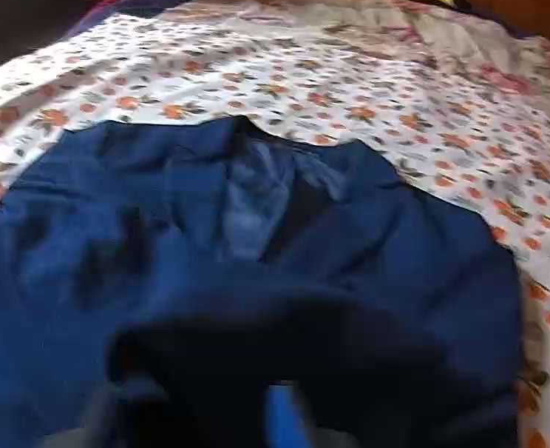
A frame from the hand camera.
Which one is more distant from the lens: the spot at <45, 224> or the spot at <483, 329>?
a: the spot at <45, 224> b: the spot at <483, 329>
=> a: the spot at <45, 224>
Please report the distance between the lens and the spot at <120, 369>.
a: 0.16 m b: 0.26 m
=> a: 0.16 m
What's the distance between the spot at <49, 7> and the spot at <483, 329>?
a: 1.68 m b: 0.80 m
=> a: 1.68 m
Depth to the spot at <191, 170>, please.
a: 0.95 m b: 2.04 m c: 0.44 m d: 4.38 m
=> c: 0.44 m
